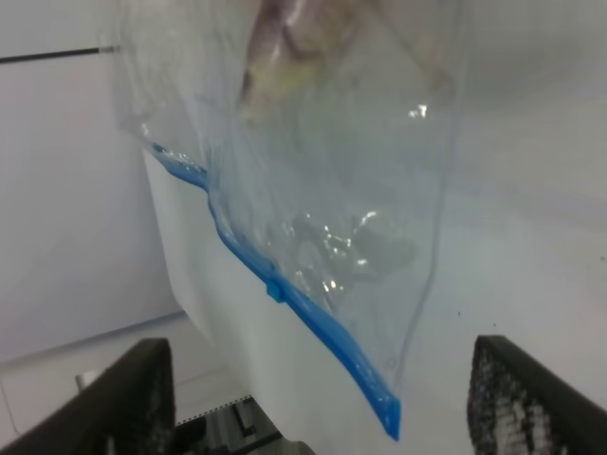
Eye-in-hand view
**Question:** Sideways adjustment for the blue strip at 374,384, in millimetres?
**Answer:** 36 millimetres to the right

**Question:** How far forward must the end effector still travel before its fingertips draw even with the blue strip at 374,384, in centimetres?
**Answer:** 16.2 centimetres

